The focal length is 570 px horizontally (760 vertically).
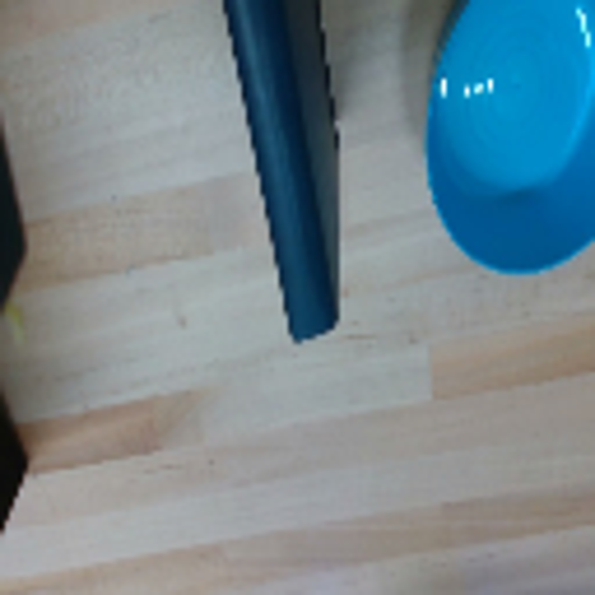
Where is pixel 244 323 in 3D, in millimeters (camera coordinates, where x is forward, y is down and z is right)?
(371, 13, -35)

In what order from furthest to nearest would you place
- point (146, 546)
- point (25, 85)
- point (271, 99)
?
point (146, 546) > point (25, 85) > point (271, 99)

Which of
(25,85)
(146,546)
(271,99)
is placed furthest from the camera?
(146,546)

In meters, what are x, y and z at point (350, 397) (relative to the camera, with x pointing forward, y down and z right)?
(0.388, 0.051, 0.036)

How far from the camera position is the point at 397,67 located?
309 mm

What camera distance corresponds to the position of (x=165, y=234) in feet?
1.15

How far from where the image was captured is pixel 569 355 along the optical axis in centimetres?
37.2

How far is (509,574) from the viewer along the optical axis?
0.44 meters

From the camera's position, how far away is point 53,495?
42.8 centimetres

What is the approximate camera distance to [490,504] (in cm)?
41.8

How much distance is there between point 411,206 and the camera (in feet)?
1.11

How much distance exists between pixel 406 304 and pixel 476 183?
71 millimetres

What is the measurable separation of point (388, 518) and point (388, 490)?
0.80 inches

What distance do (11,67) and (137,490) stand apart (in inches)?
9.07

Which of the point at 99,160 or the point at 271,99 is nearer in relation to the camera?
the point at 271,99

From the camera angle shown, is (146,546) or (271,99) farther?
(146,546)

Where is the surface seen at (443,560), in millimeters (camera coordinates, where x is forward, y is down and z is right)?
(439, 150, 110)

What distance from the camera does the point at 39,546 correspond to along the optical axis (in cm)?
44.6

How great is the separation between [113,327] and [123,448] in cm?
7.5

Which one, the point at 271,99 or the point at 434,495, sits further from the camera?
the point at 434,495

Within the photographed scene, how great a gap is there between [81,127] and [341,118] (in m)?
0.15

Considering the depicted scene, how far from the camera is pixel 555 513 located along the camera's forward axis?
420 mm

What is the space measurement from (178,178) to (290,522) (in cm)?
21.2
